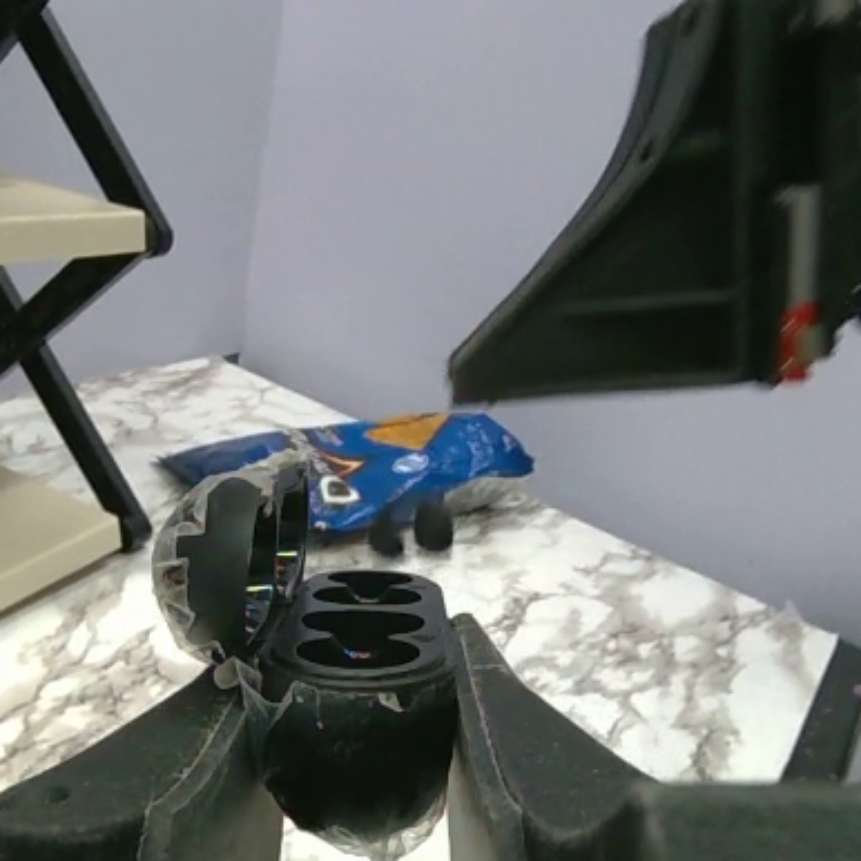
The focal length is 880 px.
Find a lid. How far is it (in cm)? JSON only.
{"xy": [228, 554], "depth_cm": 10.6}
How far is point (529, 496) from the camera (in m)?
0.832
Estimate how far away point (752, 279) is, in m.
0.231
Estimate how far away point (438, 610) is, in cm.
13.5
